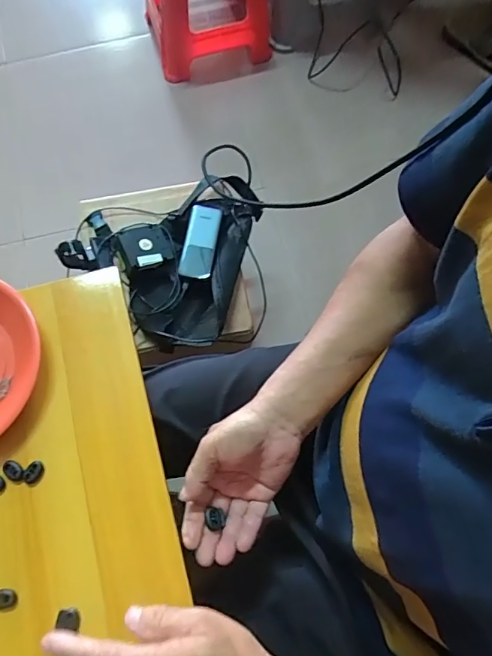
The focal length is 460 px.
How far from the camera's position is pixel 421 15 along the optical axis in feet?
4.394

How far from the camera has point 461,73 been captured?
1.513 m

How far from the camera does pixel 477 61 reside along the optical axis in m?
1.516

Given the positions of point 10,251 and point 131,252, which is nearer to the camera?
point 131,252

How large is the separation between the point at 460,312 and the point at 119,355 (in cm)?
33.2

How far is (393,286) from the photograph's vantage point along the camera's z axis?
435mm

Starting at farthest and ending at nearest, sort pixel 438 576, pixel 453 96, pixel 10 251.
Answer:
pixel 453 96
pixel 10 251
pixel 438 576

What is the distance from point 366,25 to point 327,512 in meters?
1.358

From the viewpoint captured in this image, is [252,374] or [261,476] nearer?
[261,476]

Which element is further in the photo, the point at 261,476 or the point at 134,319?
the point at 134,319

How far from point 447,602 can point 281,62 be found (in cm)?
149.3

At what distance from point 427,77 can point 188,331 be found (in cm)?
122.3

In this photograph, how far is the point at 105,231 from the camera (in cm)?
85.1

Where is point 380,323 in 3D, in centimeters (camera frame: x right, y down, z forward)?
(11.9, -0.3, 43.4)

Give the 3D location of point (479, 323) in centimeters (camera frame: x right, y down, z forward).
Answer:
(12.8, -0.2, 27.2)

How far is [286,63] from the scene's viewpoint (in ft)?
4.687

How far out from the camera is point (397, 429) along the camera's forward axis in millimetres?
337

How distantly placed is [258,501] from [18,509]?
0.224 meters

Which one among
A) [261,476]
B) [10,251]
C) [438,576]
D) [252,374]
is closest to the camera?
[438,576]

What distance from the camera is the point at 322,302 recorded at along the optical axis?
113.3 cm

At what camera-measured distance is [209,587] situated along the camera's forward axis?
0.451 m

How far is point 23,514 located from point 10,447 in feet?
0.213

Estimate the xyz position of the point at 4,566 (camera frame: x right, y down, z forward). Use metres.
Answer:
(-0.217, 0.213, 0.391)
